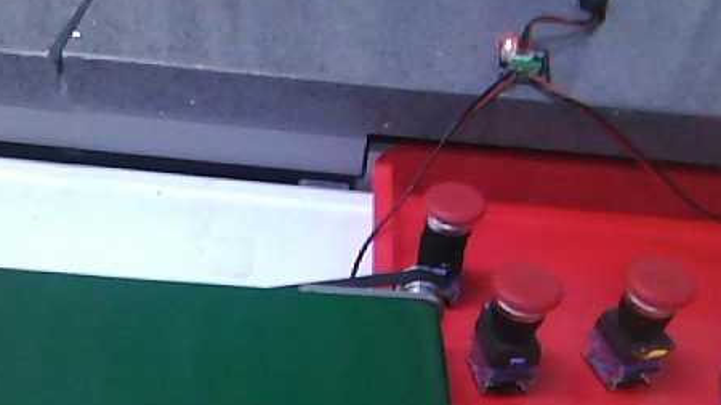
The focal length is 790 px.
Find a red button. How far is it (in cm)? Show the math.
Position in the image: (452, 202)
Edges: (428, 191), (481, 217)
Span in pixels = sqrt((481 - 428)^2 + (217 - 191)^2) = 59 px
Actual span ≈ 3.6 cm
Depth = focal length * actual span / span in pixels = 790 * 3.6 / 59 = 48.2 cm
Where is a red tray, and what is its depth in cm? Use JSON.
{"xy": [587, 245], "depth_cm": 56.9}
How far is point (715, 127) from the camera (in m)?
0.53
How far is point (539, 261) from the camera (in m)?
0.56
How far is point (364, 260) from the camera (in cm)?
54.2
